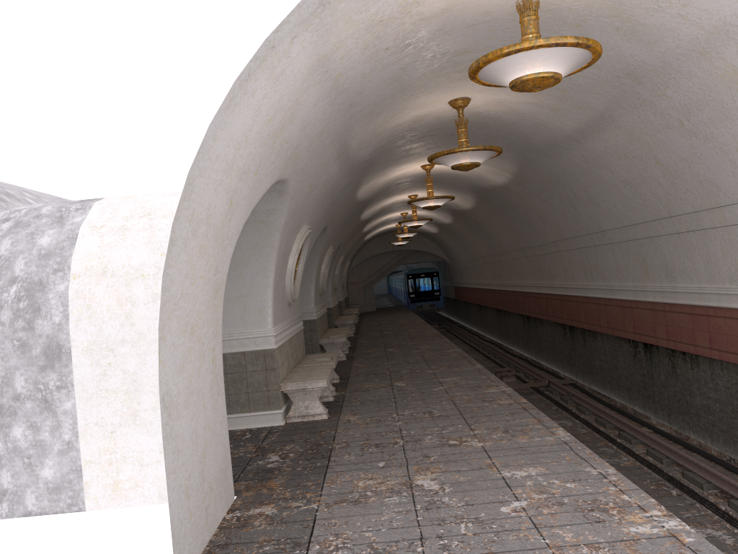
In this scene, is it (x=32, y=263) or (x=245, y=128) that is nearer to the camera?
(x=245, y=128)

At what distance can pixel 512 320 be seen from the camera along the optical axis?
2049 cm

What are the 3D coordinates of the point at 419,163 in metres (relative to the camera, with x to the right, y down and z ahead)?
(1.03, -2.32, 13.08)

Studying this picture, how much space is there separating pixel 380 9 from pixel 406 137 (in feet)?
17.6

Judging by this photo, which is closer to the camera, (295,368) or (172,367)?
(172,367)

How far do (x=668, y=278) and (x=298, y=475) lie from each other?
6250 mm

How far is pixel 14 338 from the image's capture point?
214 inches

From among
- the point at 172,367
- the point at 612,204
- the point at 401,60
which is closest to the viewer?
the point at 172,367

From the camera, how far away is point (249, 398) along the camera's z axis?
8107 mm

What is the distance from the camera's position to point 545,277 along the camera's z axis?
15.7m

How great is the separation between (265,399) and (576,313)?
8.01m

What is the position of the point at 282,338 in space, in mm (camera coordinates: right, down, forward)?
(-1192, 853, 8848)

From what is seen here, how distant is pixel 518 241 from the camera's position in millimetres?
17121

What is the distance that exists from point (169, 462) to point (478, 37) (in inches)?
191

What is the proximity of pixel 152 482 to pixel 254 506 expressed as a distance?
96cm

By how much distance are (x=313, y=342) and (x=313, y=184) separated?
6358mm

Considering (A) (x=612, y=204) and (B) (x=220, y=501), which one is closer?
(B) (x=220, y=501)

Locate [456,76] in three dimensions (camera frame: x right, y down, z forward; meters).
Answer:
(1.02, -2.35, 7.48)

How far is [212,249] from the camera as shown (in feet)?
15.8

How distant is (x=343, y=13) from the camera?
442cm

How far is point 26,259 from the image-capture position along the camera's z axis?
5631mm

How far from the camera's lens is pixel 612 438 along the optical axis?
9.86 metres

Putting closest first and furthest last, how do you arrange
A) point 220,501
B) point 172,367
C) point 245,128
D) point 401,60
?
point 172,367 < point 245,128 < point 220,501 < point 401,60
